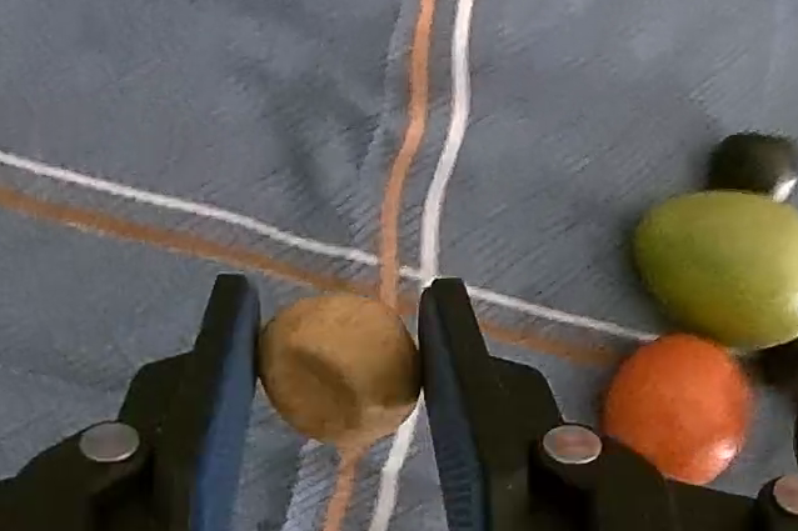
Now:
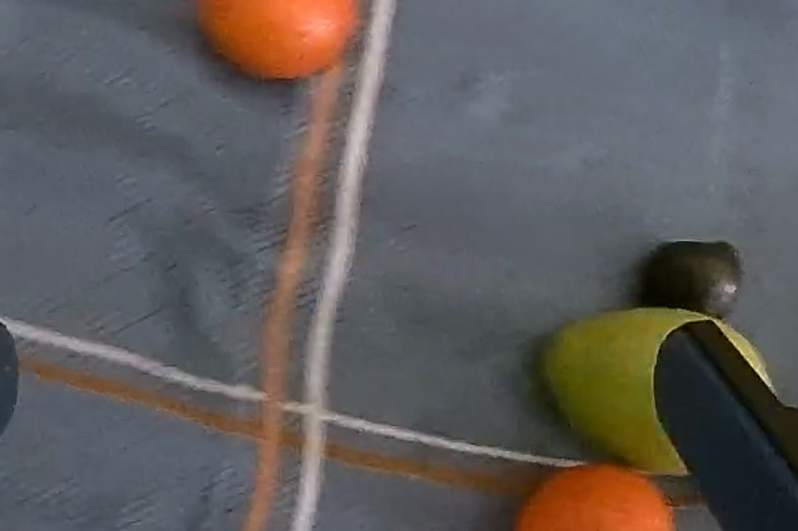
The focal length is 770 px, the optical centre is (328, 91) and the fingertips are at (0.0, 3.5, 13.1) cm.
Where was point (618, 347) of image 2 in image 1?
[700, 227]
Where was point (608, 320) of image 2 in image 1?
[689, 201]
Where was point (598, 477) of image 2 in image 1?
[682, 353]
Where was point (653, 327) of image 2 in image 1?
[730, 210]
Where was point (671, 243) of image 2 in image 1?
[741, 133]
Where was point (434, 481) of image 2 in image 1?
[536, 350]
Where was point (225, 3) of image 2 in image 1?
out of view
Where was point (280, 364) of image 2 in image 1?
[397, 229]
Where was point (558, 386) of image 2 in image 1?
[647, 262]
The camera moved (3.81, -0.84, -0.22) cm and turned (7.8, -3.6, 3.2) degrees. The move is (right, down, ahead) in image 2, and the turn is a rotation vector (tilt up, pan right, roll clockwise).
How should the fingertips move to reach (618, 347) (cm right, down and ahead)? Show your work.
In image 1: (700, 227)
Lens distortion: too large to triangulate
Estimated depth ≈ 15.2 cm
Right of the camera ≈ 6.3 cm
Down from the camera ≈ 5.6 cm
From the fingertips = (right, down, depth) − fingertips = (6.3, 5.6, 15.2) − (0.0, 3.5, 13.1) = (6.3, 2.1, 2.1) cm
Would closing now pinch that exact spot? no
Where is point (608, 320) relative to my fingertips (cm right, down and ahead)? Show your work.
In image 1: (689, 201)
Lens distortion: too large to triangulate
Estimated depth ≈ 15.9 cm
Right of the camera ≈ 6.3 cm
Down from the camera ≈ 5.1 cm
From the fingertips = (right, down, depth) − fingertips = (6.3, 5.1, 15.9) − (0.0, 3.5, 13.1) = (6.3, 1.6, 2.8) cm
Would closing now pinch that exact spot? no
